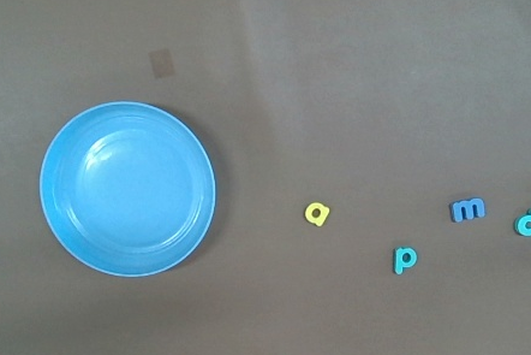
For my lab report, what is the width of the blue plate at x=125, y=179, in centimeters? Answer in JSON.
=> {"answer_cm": 19.6}
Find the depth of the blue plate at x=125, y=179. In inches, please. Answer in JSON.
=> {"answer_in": 21.2}
